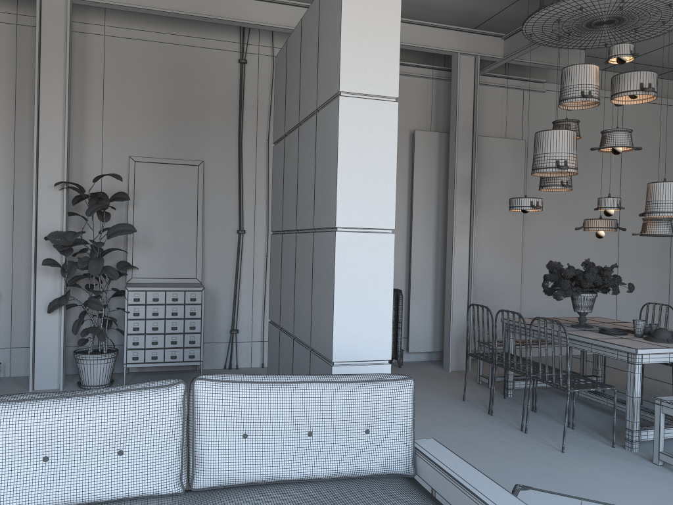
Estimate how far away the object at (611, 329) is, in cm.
535.8
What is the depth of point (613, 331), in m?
5.114
